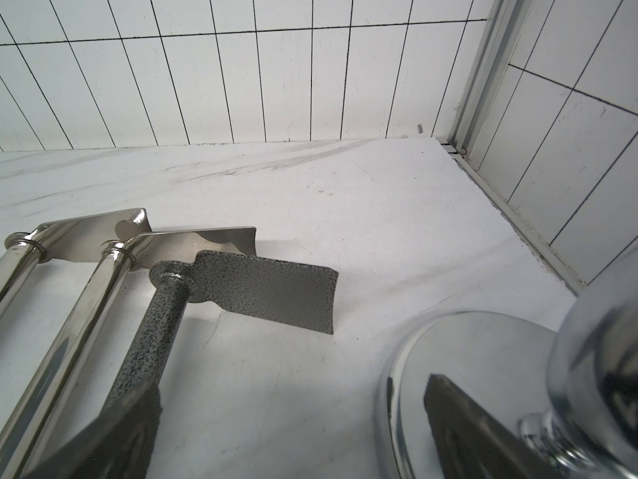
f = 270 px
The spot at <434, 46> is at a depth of 39.6 cm.
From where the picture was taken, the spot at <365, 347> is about 19.3 cm away.
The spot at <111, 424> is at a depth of 6.7 cm.
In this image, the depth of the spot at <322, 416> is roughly 15.9 cm.
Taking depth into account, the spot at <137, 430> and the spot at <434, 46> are 49.3 cm apart.
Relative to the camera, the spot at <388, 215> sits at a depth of 30.5 cm.
